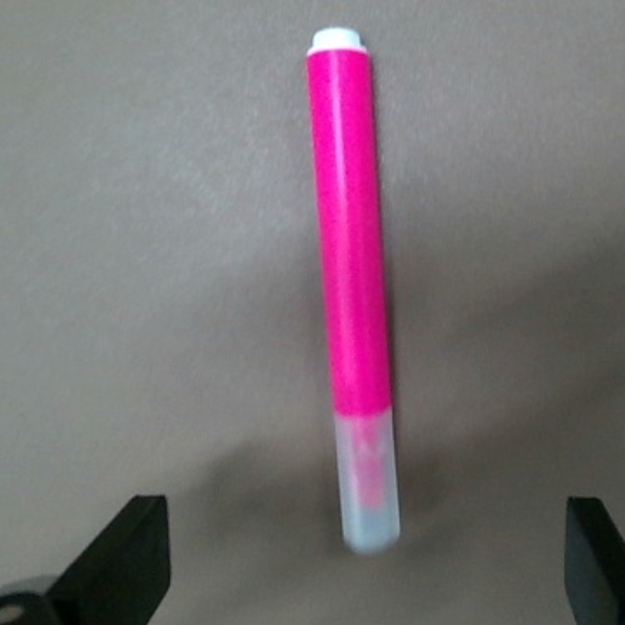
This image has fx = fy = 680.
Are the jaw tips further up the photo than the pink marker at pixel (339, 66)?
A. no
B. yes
A
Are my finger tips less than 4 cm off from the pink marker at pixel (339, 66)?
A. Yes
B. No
B
